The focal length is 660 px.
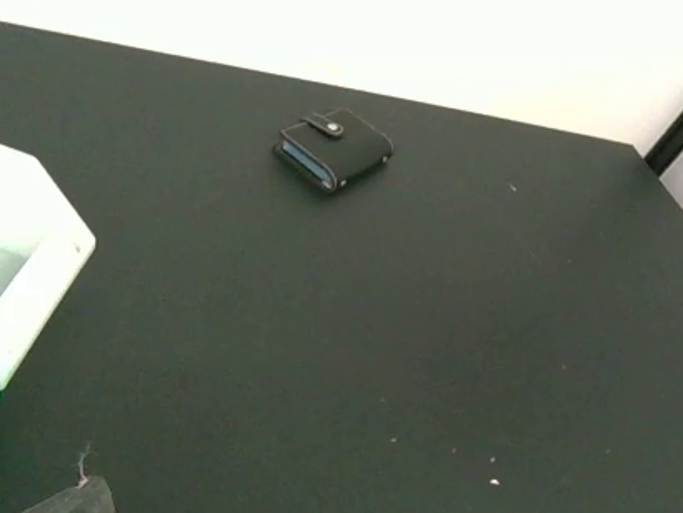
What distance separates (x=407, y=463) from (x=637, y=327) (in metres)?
0.332

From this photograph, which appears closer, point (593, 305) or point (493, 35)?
point (593, 305)

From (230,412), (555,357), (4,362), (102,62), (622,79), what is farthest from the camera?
(622,79)

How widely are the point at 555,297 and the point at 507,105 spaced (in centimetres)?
34.4

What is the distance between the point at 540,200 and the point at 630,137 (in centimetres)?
33.5

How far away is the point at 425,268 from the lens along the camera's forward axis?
581 millimetres

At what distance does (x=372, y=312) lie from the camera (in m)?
0.521

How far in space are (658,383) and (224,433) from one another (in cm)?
41.1

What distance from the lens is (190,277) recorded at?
19.04 inches

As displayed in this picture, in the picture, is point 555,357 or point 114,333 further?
point 555,357

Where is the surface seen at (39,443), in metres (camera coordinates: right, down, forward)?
(-0.163, 0.102, 0.367)

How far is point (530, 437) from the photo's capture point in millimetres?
486

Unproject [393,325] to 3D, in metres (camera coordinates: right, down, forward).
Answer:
(0.042, 0.055, 0.518)

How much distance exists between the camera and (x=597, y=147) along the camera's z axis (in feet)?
2.918

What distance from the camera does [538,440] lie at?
19.17 inches

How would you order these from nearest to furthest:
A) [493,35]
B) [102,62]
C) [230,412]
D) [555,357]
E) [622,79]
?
[230,412] < [555,357] < [102,62] < [493,35] < [622,79]

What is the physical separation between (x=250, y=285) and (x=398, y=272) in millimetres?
135

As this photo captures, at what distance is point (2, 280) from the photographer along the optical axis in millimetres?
428

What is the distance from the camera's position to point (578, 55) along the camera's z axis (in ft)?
2.703

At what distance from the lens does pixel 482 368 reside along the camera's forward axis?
1.701 feet

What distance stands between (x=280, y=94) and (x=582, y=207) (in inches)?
14.52

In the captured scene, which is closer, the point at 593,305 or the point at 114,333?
the point at 114,333

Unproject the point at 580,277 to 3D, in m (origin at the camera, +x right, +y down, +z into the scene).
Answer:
(0.247, 0.021, 0.656)
